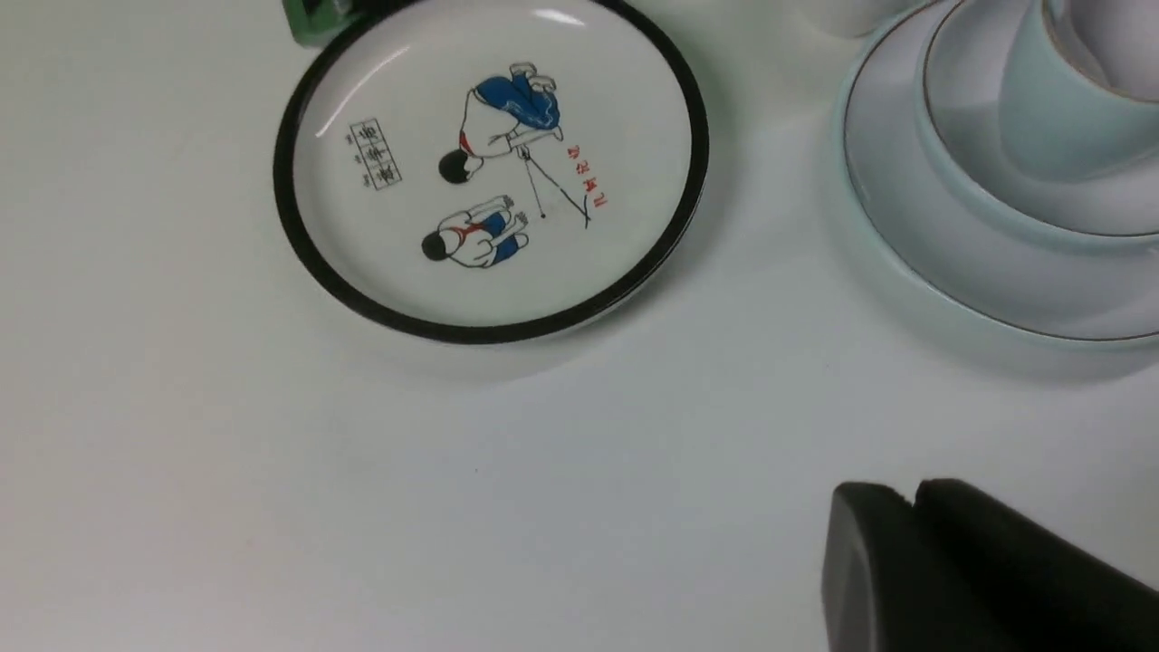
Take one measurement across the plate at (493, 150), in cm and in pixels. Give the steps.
True span ≈ 18.5 cm
Edges: (273, 172), (705, 172)
Span in the image = 705 − 273 = 432 px
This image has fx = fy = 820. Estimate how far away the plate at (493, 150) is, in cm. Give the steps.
Distance = focal length × true span / span in the image = 820 × 18.5 / 432 = 35.1 cm
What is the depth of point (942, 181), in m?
0.324
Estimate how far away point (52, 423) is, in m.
0.341
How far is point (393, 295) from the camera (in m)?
0.344
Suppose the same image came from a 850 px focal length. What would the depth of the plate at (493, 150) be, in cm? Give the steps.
Distance = focal length × true span / span in the image = 850 × 18.5 / 432 = 36.4 cm
